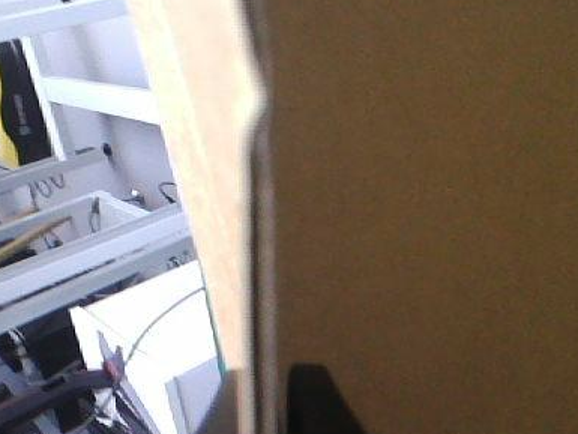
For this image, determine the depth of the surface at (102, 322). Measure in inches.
63.6in
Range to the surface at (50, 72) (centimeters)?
274.5cm
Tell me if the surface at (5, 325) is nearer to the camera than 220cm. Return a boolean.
true
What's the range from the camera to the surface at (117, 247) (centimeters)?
188.1cm
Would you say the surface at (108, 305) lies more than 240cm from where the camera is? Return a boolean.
false
